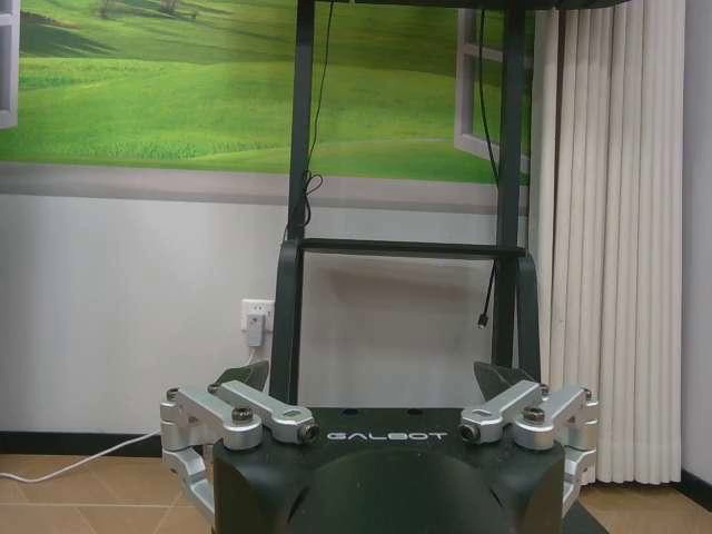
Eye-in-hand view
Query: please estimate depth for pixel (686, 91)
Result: Roughly 1.114 m.
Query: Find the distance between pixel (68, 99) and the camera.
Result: Depth: 1.154 m.
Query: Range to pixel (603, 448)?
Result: The camera is 1.030 m from pixel (603, 448).
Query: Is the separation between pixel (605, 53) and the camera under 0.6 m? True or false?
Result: False.
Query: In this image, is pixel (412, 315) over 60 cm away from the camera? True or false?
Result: True.
